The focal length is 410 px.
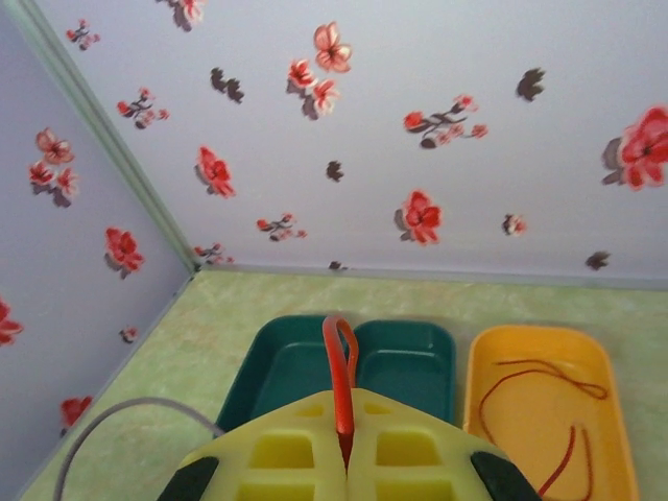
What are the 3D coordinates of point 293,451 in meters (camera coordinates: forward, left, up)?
(0.073, 0.008, -0.036)

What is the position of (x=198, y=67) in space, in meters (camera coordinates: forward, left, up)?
(0.678, 0.232, 0.309)

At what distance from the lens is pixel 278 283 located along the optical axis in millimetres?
878

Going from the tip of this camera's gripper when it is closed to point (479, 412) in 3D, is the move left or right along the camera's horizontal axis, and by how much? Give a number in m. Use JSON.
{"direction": "right", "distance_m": 0.189}

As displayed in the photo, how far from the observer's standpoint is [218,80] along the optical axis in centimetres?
68.3

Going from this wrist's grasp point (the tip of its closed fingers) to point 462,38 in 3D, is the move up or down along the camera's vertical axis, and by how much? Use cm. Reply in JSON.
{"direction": "up", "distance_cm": 31.1}

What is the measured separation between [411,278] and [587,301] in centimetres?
29.2

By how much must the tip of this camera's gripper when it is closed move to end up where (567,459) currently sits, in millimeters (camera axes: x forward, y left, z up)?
(382, -270, -210)

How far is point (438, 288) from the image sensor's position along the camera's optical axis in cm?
74.2

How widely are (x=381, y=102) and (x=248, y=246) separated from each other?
480 millimetres

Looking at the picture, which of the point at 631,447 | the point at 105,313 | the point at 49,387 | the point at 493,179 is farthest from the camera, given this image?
the point at 105,313

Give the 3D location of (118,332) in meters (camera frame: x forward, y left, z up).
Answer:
(0.882, 0.477, -0.177)

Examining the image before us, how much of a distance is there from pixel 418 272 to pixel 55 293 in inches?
27.27

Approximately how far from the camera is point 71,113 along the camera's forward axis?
2.548ft

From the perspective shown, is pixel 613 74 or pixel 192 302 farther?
pixel 192 302

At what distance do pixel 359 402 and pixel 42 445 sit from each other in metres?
0.923

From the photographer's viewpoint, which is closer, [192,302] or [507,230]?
[507,230]

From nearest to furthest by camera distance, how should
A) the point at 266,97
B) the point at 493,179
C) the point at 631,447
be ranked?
1. the point at 631,447
2. the point at 493,179
3. the point at 266,97

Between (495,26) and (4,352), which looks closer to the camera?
(495,26)

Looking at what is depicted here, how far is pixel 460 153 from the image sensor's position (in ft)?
2.044

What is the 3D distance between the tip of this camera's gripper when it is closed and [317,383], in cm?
58.7

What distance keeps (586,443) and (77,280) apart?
0.888m

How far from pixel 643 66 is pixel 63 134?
36.55 inches

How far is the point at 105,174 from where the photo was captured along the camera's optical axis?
844 mm

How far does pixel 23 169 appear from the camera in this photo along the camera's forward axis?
70.7 centimetres

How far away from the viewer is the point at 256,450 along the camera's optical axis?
0.226ft

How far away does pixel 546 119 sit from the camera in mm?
549
